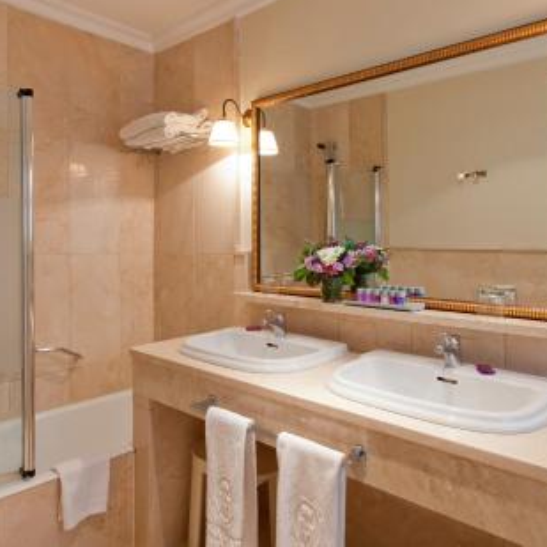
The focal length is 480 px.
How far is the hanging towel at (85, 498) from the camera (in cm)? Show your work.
Edges: (73, 459), (73, 529)
Real size ≈ 28.1 cm
Size in pixels = 529 - 459 = 70 px
Distance from the camera = focal length * real size / size in pixels = 480 * 28.1 / 70 = 192.7 cm
